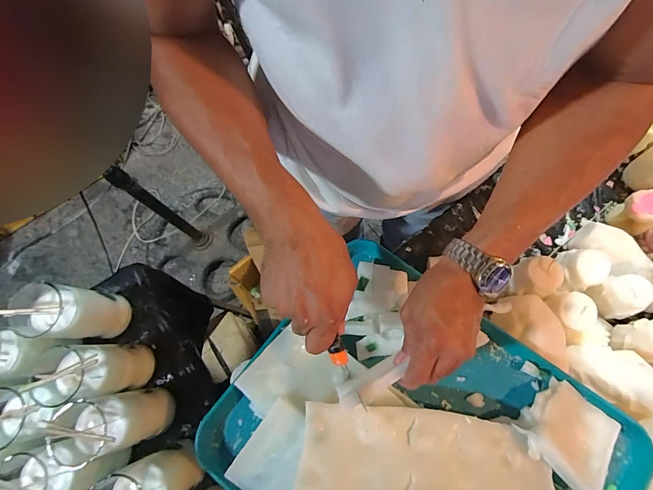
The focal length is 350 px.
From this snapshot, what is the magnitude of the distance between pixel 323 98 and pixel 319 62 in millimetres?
31

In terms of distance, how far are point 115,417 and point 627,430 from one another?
61.6cm

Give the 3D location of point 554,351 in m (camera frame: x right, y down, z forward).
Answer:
(0.304, 0.142, 0.452)

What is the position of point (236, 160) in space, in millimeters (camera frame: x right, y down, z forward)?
(-83, -79, 334)

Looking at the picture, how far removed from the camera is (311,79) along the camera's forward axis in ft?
1.00

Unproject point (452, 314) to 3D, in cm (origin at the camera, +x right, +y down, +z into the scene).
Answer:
(12.4, 6.8, 33.6)

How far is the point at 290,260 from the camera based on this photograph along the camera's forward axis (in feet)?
1.07

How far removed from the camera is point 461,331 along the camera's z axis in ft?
1.08

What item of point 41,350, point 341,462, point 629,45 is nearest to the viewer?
point 629,45

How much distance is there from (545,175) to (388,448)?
1.082 feet

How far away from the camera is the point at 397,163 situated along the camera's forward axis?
34.4 centimetres

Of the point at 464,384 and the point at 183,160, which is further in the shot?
the point at 183,160

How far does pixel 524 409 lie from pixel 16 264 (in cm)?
197.4

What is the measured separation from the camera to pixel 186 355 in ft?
1.81

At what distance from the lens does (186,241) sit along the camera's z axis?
1422mm

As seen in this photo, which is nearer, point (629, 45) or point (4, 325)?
point (629, 45)

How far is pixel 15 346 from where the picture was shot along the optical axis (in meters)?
0.49

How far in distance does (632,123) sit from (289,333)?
419 millimetres

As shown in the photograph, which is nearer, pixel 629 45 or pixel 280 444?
pixel 629 45

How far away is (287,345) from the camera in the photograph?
0.45 metres

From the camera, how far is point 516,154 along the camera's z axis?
354 mm

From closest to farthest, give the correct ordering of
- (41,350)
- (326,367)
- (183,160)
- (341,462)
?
(341,462), (326,367), (41,350), (183,160)

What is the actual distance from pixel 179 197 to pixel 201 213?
179 mm
